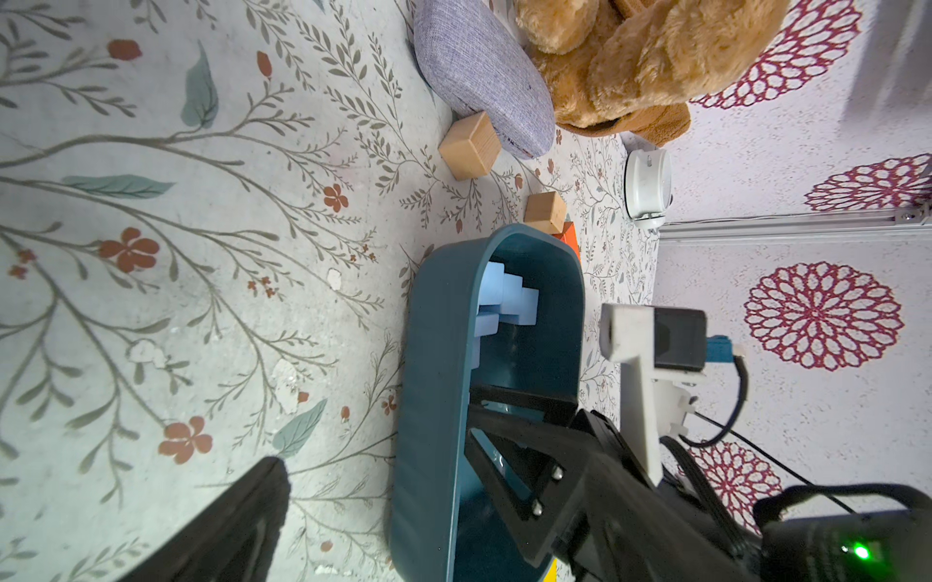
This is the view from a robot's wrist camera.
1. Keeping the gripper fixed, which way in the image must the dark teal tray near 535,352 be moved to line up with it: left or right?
left
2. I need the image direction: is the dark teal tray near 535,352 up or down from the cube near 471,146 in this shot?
down
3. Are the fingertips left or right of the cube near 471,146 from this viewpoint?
left
